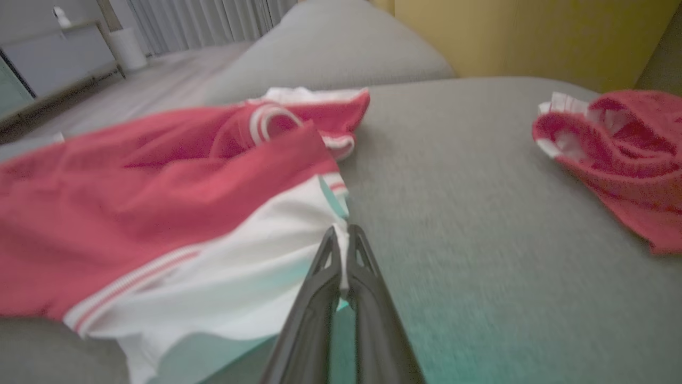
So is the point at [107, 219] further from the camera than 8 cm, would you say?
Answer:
Yes
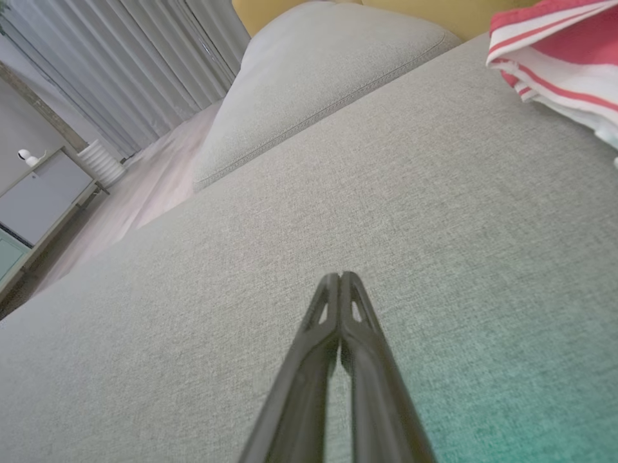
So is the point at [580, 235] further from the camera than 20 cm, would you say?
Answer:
No
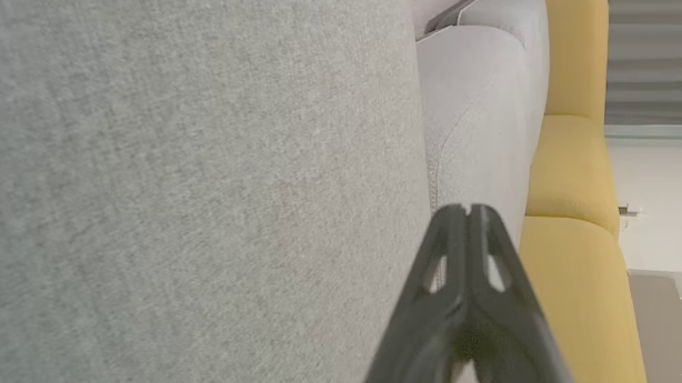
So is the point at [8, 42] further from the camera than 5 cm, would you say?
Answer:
Yes
